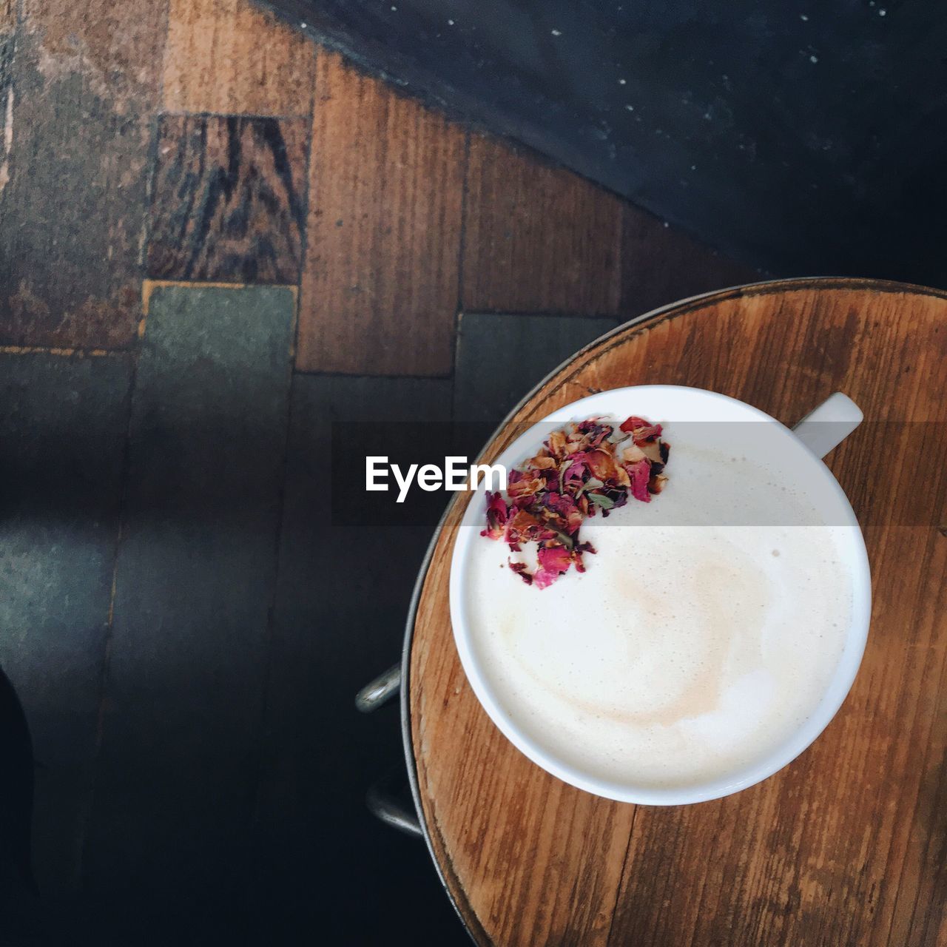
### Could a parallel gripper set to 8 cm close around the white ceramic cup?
no

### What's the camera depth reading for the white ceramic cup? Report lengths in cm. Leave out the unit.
29.8

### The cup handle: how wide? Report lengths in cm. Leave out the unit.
1.1

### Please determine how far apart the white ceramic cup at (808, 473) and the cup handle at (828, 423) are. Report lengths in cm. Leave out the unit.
1.5

